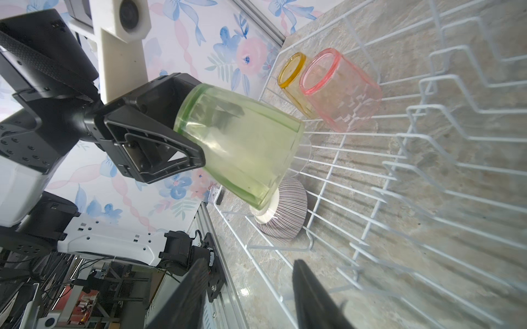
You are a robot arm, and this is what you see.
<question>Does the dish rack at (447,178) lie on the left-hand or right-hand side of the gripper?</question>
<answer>right</answer>
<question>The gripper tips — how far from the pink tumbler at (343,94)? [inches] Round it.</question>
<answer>9 inches</answer>
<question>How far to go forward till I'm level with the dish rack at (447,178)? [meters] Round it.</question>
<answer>0.10 meters</answer>
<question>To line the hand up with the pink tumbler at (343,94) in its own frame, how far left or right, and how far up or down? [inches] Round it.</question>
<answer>5 inches to the right and 2 inches up</answer>
